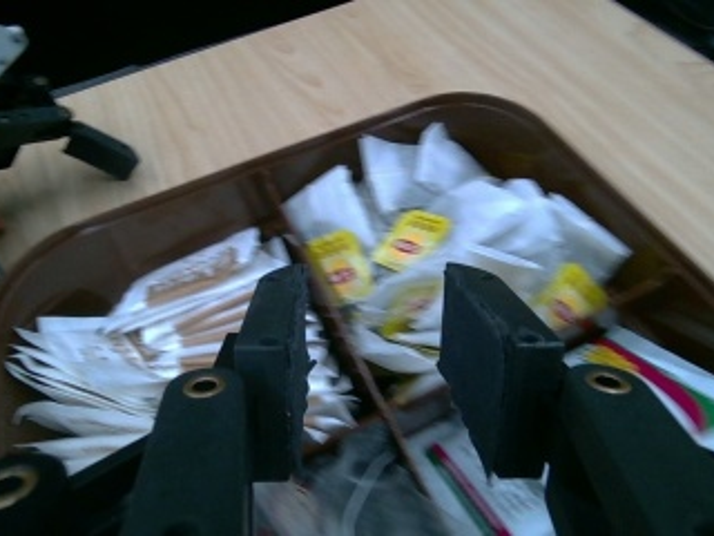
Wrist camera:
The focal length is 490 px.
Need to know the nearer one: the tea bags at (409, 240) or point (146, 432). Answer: point (146, 432)
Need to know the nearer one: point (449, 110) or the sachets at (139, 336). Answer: the sachets at (139, 336)
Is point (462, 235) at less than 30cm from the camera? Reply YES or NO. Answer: YES
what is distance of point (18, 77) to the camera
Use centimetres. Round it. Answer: about 25cm
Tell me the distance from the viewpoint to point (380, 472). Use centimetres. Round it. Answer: about 15cm
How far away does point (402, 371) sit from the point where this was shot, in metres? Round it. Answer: about 0.18m
